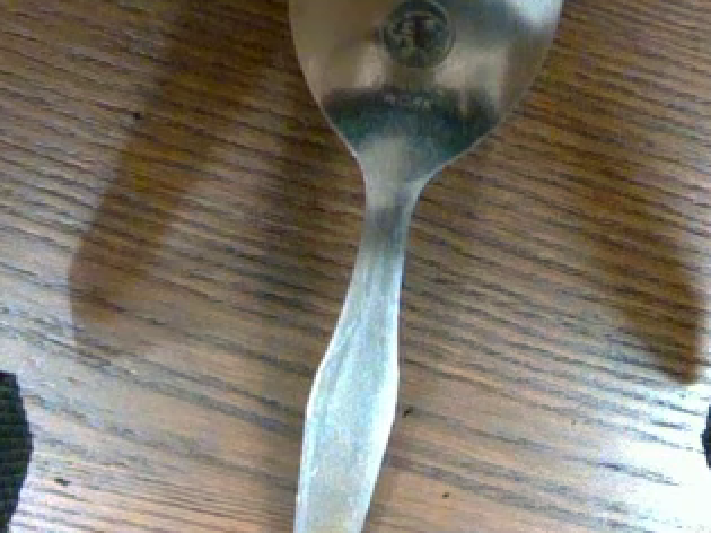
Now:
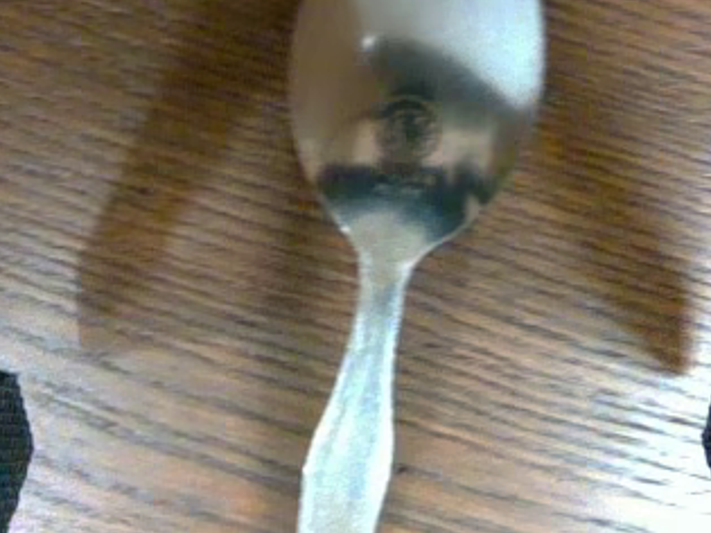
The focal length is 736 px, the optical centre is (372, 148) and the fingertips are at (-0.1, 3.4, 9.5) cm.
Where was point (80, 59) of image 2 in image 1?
out of view
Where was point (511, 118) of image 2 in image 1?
[528, 24]
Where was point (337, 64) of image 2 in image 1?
out of view
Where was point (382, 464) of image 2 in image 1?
[387, 403]
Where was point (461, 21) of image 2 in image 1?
out of view
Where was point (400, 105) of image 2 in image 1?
[409, 6]
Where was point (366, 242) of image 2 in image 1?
[373, 162]
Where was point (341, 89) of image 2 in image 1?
out of view
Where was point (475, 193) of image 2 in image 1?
[489, 107]
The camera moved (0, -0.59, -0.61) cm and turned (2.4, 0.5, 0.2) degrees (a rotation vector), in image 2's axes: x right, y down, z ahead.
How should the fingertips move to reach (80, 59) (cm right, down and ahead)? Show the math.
Same point in image 1: out of view, so can't triangulate
Depth by eye ≈ 9.3 cm
Right of the camera = (x − centre x) × depth / focal length = (80 − 372) × 9.3 / 736 = -3.7 cm
Down from the camera = (y − centre y) × depth / focal length = (59 − 148) × 9.3 / 736 = -1.1 cm
From the fingertips = (right, down, depth) − fingertips = (-3.7, -1.1, 9.3) − (-0.1, 3.4, 9.5) = (-3.6, -4.5, -0.2) cm
If I closed now, would that point be between the fingertips? no
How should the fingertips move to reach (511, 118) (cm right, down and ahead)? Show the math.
Same point in image 1: (528, 24)
Lens distortion: small
With the camera's turn undone = (528, 24) rotated by (-2.4, -0.5, -0.2) degrees = (520, 55)
Parallax in y = 55 − 118 = -63 px
Pixels from centre = 55 − 148 = -93 px
Depth = (focal length × move down − pixels from centre × move ahead) / parallax = (736 × (-0.59) − (-93) × (-0.61)) / (-63) = (-434.24 − 56.73) / (-63) = -490.97 / (-63) = 7.8 cm
Right of the camera = (x − centre x) × depth / focal length = (511 − 372) × 7.8 / 736 = 1.5 cm
Down from the camera = (y − centre y) × depth / focal length = (118 − 148) × 7.8 / 736 = -0.3 cm
From the fingertips = (right, down, depth) − fingertips = (1.5, -0.3, 7.8) − (-0.1, 3.4, 9.5) = (1.6, -3.7, -1.7) cm
If I closed now, would that point be between the fingertips? no
